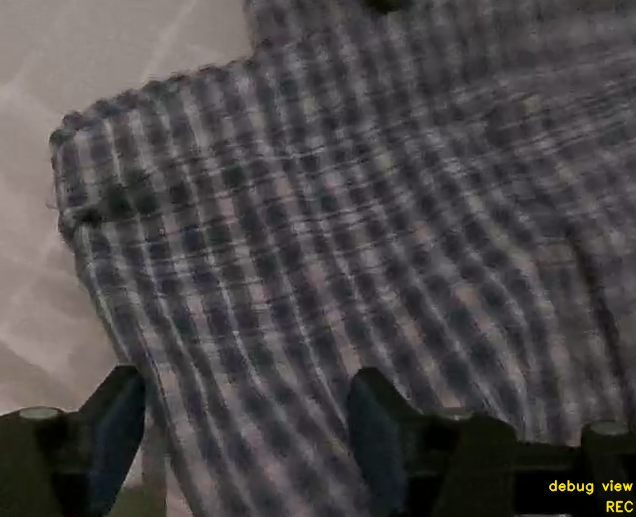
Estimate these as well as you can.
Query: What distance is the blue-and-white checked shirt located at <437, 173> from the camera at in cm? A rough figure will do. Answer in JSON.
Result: {"estimate_cm": 23}
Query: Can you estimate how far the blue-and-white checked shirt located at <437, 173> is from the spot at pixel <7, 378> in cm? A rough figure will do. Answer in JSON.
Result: {"estimate_cm": 15}
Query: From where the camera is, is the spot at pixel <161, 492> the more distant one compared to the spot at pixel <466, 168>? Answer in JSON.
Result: {"estimate": false}
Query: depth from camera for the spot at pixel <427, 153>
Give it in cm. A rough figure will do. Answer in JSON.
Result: {"estimate_cm": 24}
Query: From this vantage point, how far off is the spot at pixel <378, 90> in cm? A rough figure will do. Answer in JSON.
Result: {"estimate_cm": 24}
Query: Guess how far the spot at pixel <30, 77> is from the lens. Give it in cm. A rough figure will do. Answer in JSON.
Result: {"estimate_cm": 22}
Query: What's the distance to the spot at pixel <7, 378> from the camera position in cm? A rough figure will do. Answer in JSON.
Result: {"estimate_cm": 19}
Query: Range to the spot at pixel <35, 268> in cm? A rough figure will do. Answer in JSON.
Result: {"estimate_cm": 20}
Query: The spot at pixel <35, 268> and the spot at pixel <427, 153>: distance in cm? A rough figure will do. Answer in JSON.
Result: {"estimate_cm": 13}
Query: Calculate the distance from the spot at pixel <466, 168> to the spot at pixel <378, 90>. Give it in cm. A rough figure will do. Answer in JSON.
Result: {"estimate_cm": 4}
